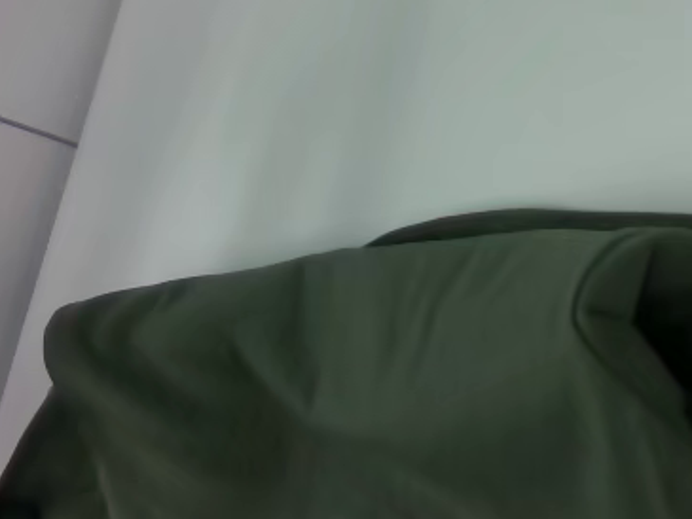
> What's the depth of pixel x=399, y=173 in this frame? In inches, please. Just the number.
19.9
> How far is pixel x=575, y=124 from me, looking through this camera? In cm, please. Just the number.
41.1
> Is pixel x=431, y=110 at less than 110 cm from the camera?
yes
